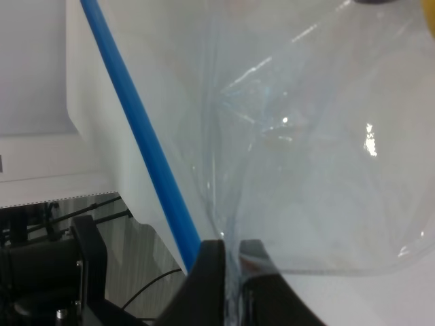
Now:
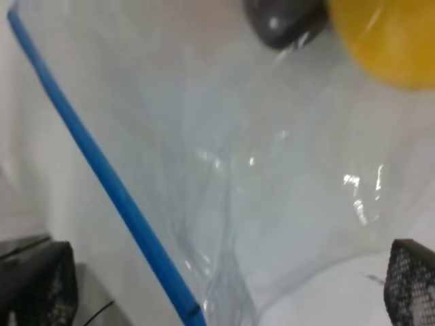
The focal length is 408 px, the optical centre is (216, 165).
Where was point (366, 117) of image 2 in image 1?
out of view
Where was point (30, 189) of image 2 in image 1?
[103, 150]
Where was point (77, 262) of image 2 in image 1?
[142, 223]
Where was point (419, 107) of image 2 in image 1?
out of view
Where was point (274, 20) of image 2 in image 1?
out of view
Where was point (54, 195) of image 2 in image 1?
[124, 156]
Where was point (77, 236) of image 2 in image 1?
[143, 198]
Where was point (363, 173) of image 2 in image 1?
out of view
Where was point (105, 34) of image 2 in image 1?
out of view
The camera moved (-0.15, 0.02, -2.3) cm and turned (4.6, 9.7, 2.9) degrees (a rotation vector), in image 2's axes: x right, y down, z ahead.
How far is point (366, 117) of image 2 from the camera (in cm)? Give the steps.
In image 1: out of view, so can't triangulate
Depth by eye ≈ 21.8 cm
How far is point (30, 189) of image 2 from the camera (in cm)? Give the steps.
In image 1: (103, 150)
Lens distortion: small
Corrected for the turn = (103, 150) rotated by (-4.6, -9.7, -2.9) degrees = (24, 191)
Parallax in x = 24 − 30 = -6 px, too small to triangulate
Depth by eye ≈ 64.6 cm
